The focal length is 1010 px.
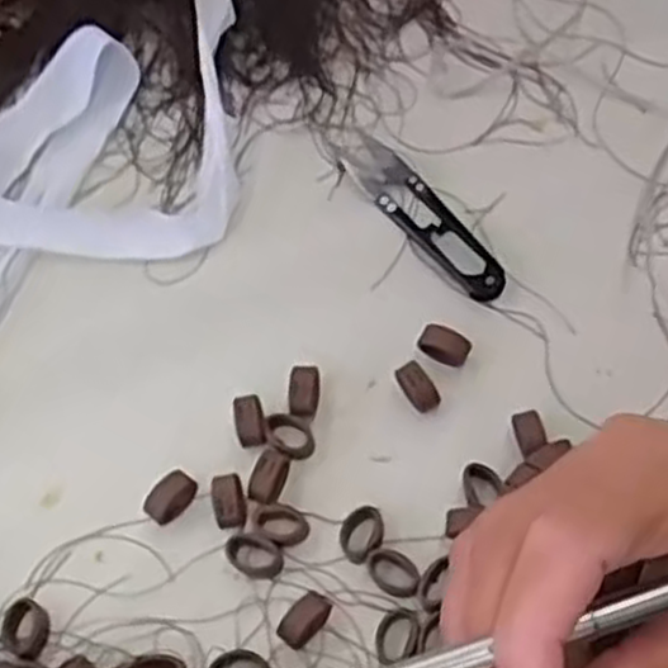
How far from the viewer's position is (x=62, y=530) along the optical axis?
401mm

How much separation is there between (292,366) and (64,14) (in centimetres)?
21.9

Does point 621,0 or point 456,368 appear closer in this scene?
point 456,368

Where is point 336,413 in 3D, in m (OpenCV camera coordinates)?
(0.001, 0.033, 0.409)

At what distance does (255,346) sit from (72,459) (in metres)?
0.09

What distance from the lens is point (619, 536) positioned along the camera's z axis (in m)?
0.22

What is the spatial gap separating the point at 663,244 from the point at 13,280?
0.28m

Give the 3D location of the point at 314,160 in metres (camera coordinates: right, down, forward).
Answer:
(-0.007, -0.077, 0.468)

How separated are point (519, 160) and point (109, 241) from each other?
182 millimetres

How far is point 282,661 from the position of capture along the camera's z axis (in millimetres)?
362

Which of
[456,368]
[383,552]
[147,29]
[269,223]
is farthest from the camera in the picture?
[147,29]

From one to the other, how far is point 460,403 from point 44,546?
6.73 inches

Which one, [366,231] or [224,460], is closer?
[224,460]

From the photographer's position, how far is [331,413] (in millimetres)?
409

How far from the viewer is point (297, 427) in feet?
1.32

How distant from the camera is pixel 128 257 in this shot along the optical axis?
1.492ft

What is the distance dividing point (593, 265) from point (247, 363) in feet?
0.49

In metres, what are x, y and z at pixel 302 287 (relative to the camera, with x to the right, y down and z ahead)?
(-0.013, -0.019, 0.440)

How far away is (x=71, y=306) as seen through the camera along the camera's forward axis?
451mm

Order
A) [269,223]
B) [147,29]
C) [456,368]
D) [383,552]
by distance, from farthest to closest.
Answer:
1. [147,29]
2. [269,223]
3. [456,368]
4. [383,552]

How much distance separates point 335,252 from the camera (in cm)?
44.6

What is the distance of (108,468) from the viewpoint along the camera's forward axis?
1.347 feet
